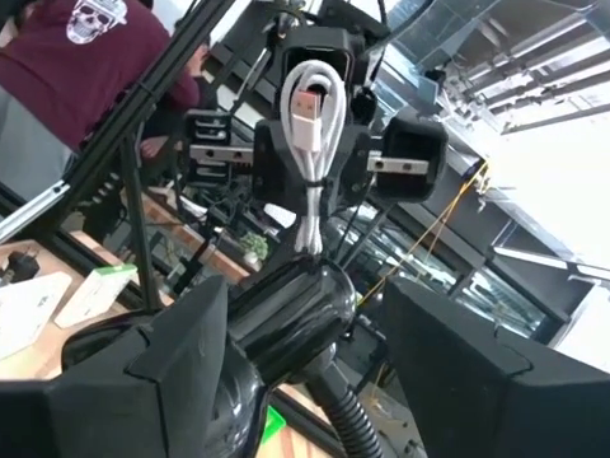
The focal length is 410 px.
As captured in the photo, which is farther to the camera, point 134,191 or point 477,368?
point 134,191

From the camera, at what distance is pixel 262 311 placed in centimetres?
23.9

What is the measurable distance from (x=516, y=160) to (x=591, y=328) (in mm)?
2184

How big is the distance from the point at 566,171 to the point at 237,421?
3.954 metres

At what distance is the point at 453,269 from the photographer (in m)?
4.540

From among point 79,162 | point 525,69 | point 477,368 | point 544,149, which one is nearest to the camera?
point 477,368

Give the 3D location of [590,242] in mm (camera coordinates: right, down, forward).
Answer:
(2498, 116, 3801)

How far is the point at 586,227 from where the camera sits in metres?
3.735

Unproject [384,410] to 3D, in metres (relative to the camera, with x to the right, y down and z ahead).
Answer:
(0.828, 1.912, 4.443)

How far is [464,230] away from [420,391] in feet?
15.385

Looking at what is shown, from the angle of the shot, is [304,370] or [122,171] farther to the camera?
[122,171]

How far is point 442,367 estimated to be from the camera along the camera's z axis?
0.081 metres

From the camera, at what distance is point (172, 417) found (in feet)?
0.204

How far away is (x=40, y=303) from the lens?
390mm

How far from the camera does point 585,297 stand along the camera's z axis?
15.566ft

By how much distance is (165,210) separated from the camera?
1.690 meters

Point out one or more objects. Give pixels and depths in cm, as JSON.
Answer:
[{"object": "person", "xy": [74, 76], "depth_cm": 136.7}]

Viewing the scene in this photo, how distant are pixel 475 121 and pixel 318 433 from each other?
3554mm
